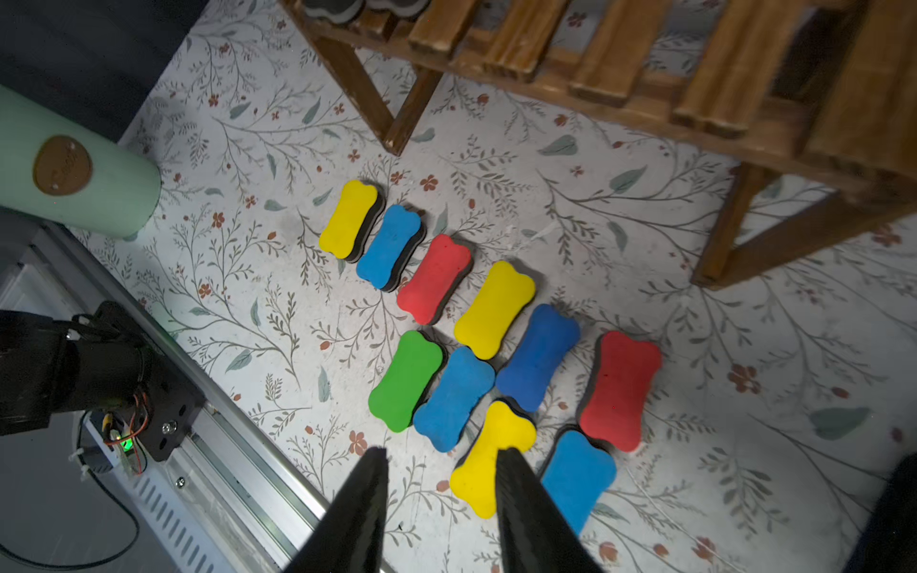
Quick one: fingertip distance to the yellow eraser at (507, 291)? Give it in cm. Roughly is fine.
roughly 17 centimetres
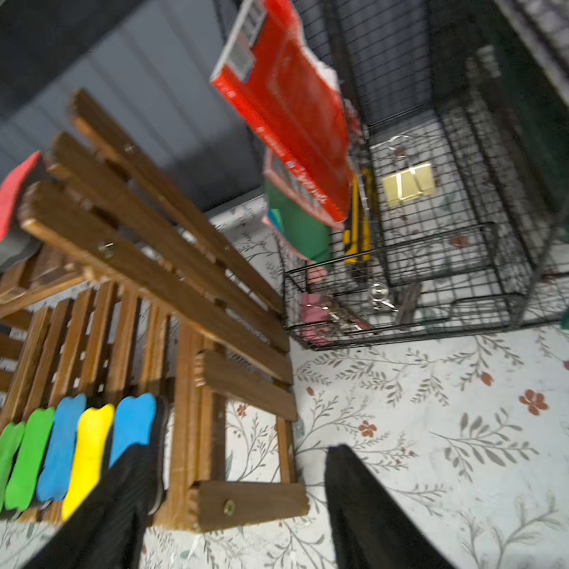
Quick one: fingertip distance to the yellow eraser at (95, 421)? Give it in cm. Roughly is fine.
roughly 20 centimetres
